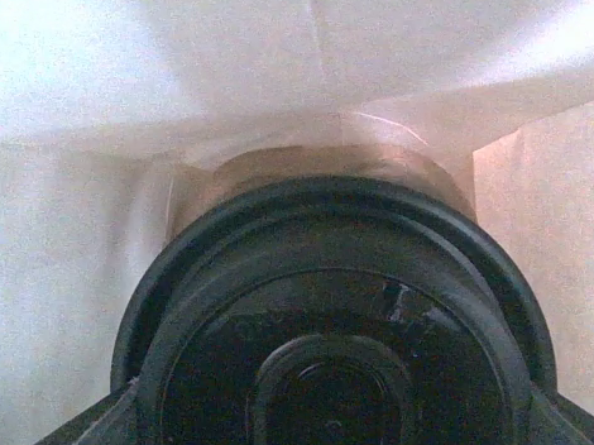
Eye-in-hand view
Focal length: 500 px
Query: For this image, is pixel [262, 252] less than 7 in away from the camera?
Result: Yep
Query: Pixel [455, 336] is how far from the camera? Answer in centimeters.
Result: Approx. 8.4 cm
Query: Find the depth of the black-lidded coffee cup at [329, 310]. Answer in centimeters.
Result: Approx. 8.5 cm
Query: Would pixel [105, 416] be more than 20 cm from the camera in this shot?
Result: Nope
